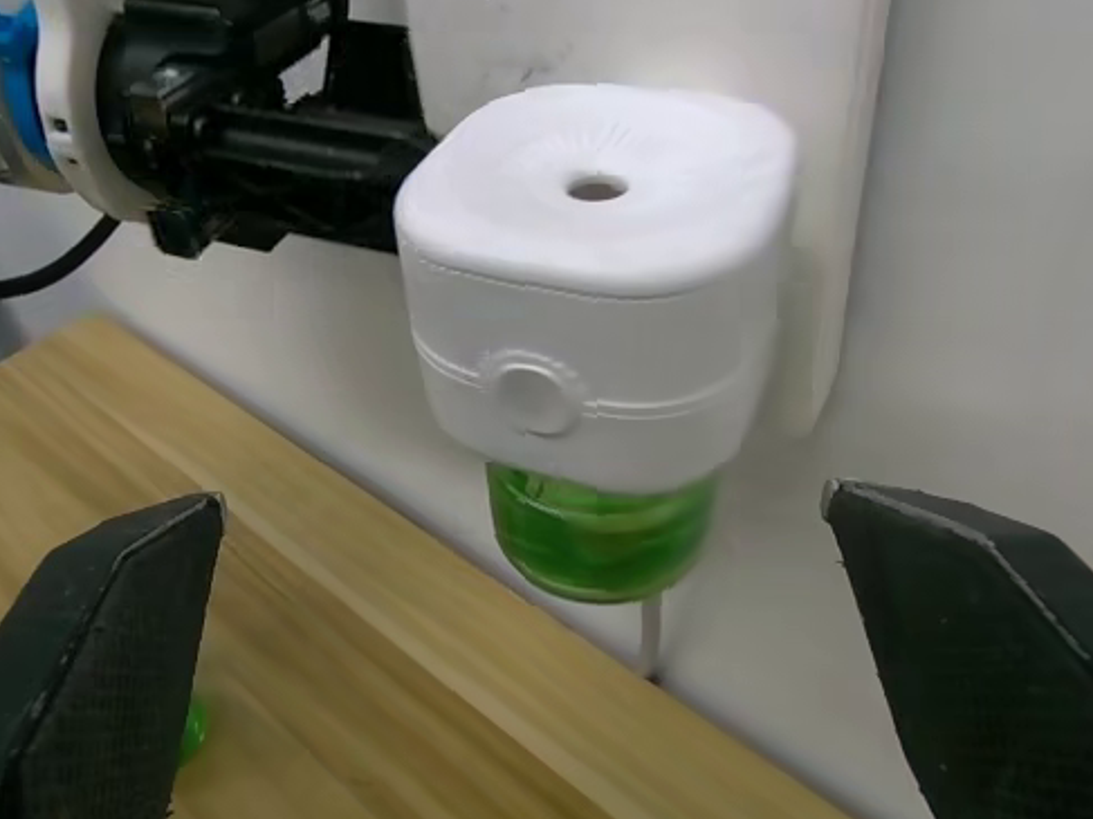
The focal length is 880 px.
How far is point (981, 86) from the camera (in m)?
0.154
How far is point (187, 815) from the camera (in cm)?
34.0
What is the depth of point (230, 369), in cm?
50.2
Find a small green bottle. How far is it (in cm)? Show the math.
Location: (584, 544)
Opposite edges: (496, 531), (704, 542)
Span in the image = √((704 − 496)² + (542 − 531)²) = 208 px
Real span ≈ 4.1 cm
Distance = focal length × real span / span in the image = 880 × 4.1 / 208 = 17.3 cm
